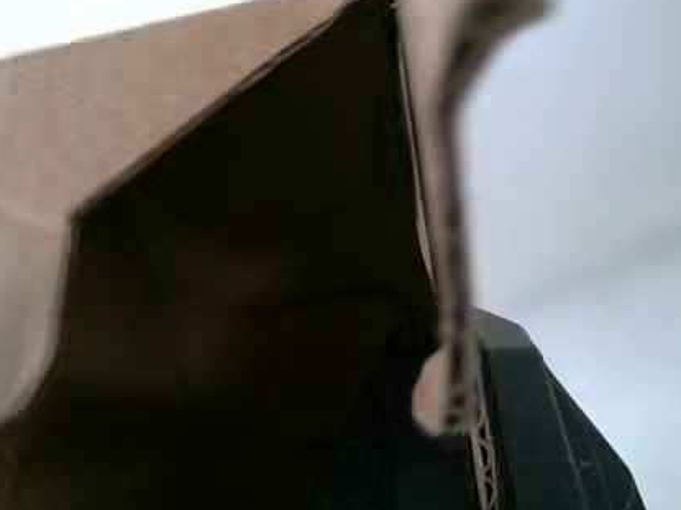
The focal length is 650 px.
which is deeper the spot at (x=668, y=207) or the spot at (x=516, y=450)
Answer:
The spot at (x=668, y=207)
Where along the depth axis is the spot at (x=404, y=496), counting from the camera?
Answer:
6.2 centimetres
Determine whether the spot at (x=337, y=459) is positioned at a distance of less than 20 centimetres from the camera.
Answer:
Yes
How far back from the lens is the spot at (x=525, y=486)?
Answer:
6.1 centimetres
What's the spatial distance between the spot at (x=525, y=486) and the spot at (x=337, y=459)?
Answer:
1.9 centimetres
Estimate the distance from the camera to the spot at (x=543, y=425).
Answer:
6.7 centimetres
